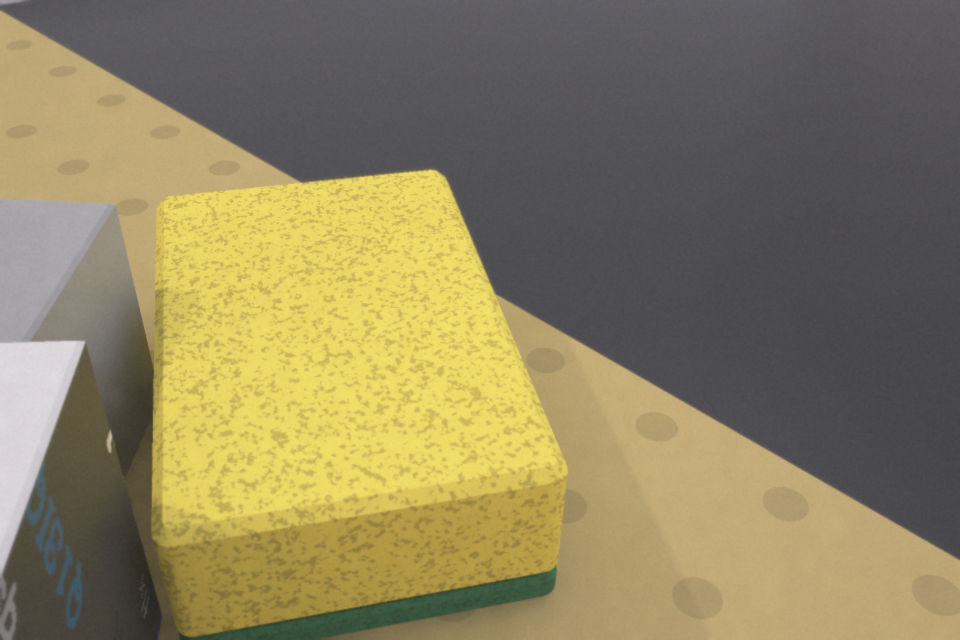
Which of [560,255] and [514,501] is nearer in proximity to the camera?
[514,501]

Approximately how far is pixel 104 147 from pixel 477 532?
206 mm

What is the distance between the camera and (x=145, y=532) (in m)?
0.196

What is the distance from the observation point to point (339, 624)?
0.577ft

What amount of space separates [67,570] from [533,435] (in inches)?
2.98

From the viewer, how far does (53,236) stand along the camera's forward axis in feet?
0.603

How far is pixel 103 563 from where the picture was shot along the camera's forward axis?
0.481 ft

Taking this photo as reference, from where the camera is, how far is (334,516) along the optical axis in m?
0.159

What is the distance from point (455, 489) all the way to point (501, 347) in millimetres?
36

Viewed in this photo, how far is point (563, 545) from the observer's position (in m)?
0.196

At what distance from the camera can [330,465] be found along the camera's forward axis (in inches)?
6.52

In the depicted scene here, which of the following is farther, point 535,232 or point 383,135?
point 383,135

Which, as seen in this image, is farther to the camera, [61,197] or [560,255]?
[560,255]

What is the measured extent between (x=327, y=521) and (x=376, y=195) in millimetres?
95

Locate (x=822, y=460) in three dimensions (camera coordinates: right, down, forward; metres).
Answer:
(0.510, 0.209, 1.513)

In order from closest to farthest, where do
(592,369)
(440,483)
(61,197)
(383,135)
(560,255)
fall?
1. (440,483)
2. (592,369)
3. (61,197)
4. (560,255)
5. (383,135)

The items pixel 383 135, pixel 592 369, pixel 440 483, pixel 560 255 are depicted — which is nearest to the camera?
pixel 440 483

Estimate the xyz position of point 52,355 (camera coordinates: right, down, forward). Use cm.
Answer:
(-5.8, 0.5, 13.8)

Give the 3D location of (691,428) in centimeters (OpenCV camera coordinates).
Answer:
(4.6, 2.4, 22.2)

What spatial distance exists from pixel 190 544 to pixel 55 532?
0.030m

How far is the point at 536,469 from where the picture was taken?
166mm

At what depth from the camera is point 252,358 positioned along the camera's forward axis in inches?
7.34

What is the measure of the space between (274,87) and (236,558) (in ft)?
7.969
